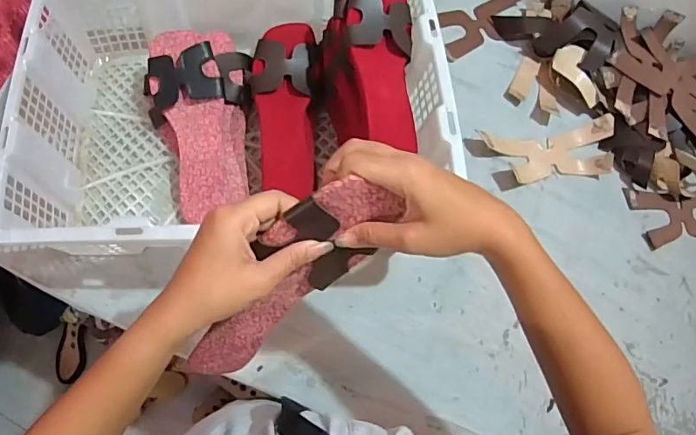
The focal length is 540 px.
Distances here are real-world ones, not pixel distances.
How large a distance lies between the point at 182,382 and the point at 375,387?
81.5 cm

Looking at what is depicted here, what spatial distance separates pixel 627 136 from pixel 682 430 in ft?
1.40

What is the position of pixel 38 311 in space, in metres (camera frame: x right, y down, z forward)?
(-0.800, 0.239, 1.218)

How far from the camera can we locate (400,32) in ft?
1.90

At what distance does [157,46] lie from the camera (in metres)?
0.60

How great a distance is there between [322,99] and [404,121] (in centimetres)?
14.9

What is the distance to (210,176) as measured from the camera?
0.61 m

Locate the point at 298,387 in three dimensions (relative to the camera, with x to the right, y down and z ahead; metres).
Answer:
(-0.053, 0.190, 0.583)

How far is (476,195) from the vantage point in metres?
0.34

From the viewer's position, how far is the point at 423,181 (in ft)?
1.09

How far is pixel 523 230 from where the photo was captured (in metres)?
0.35

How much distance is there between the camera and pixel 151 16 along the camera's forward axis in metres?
0.63

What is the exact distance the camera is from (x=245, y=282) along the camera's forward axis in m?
0.33

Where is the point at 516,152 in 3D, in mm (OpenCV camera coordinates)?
(229, -88, 703)

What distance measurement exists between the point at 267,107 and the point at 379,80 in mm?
149

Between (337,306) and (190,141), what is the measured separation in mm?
259

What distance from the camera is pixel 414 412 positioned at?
1.915ft
